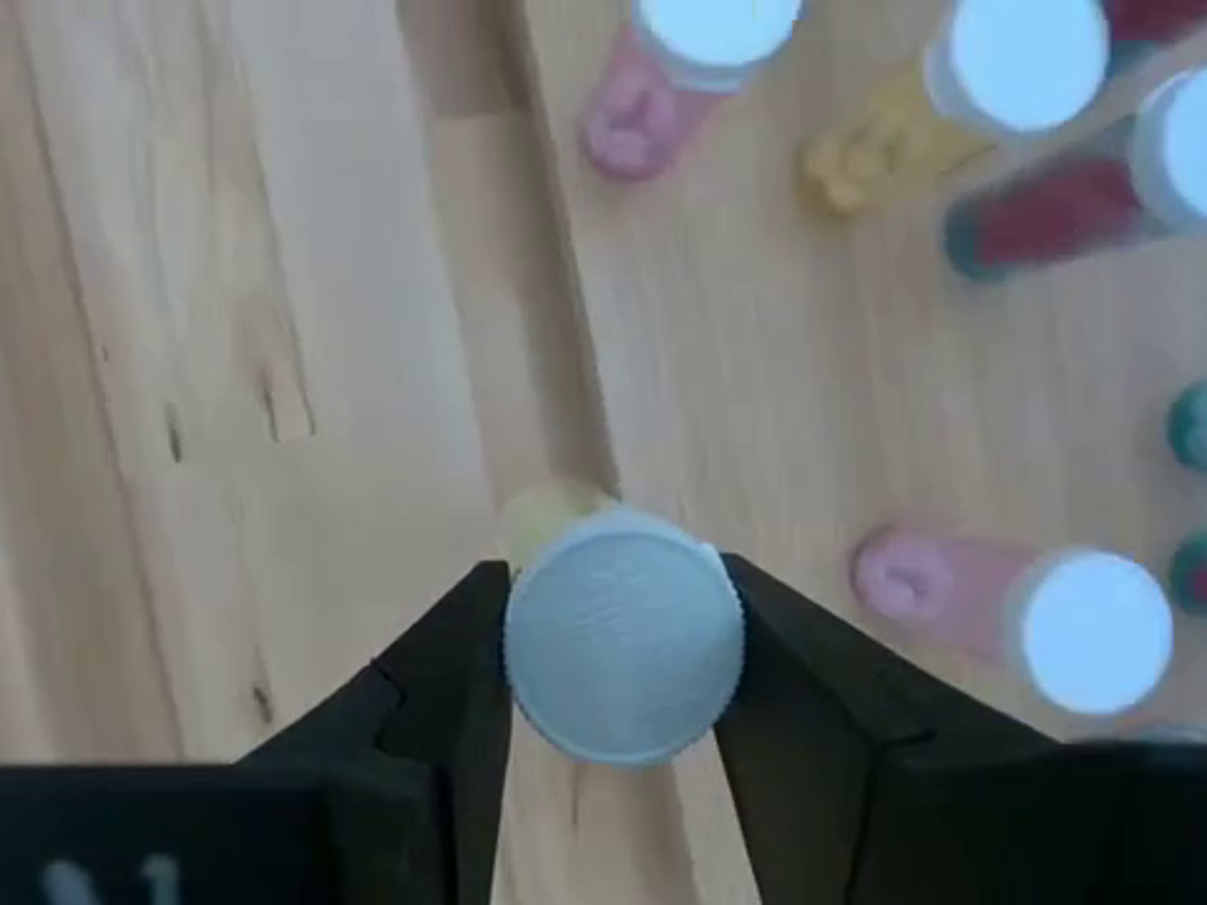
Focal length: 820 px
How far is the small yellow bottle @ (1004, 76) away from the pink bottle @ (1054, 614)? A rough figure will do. I get 9 centimeters.
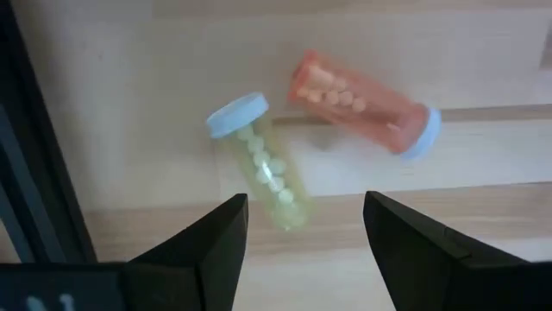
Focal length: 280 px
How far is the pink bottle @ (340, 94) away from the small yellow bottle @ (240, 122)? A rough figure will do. I get 5 centimeters.
